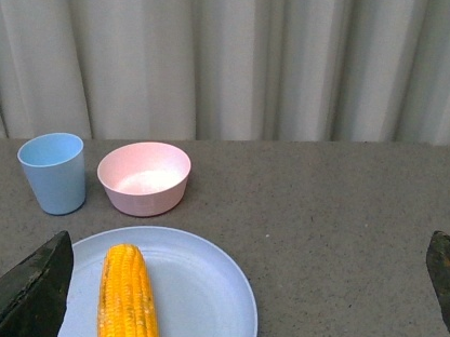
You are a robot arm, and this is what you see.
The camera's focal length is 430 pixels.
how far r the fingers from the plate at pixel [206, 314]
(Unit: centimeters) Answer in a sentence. I'd put it at 33.4 centimetres.
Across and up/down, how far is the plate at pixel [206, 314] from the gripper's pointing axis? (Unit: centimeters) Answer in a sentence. Move 0.9 centimetres to the left and 27.1 centimetres down.
